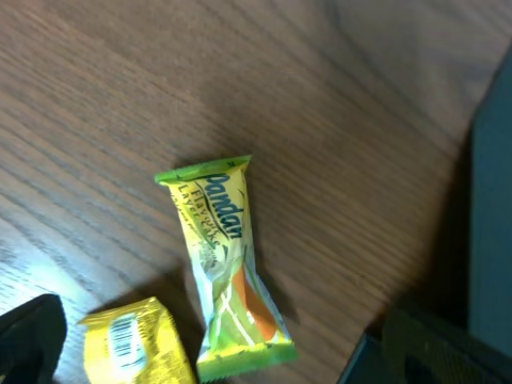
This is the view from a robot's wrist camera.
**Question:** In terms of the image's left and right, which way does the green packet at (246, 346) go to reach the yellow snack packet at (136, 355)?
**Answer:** left

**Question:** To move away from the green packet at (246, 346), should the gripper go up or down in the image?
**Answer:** up

